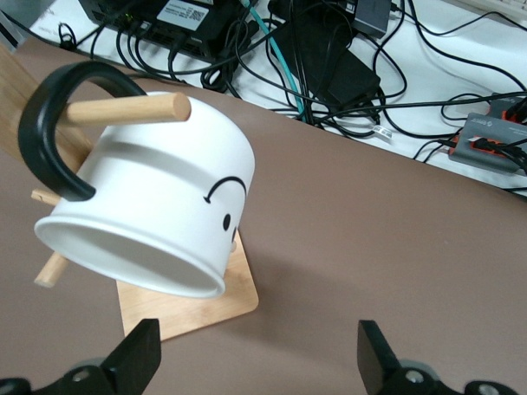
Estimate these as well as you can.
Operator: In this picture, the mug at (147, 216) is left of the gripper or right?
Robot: left
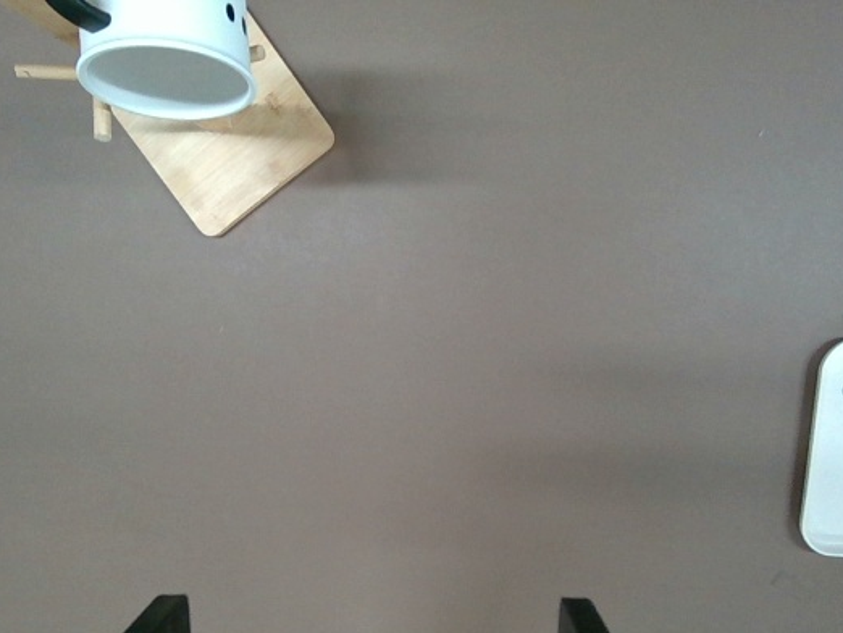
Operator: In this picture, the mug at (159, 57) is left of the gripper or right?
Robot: left
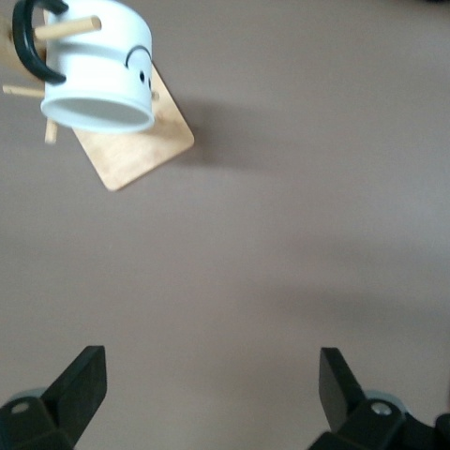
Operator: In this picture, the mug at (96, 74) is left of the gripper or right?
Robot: left
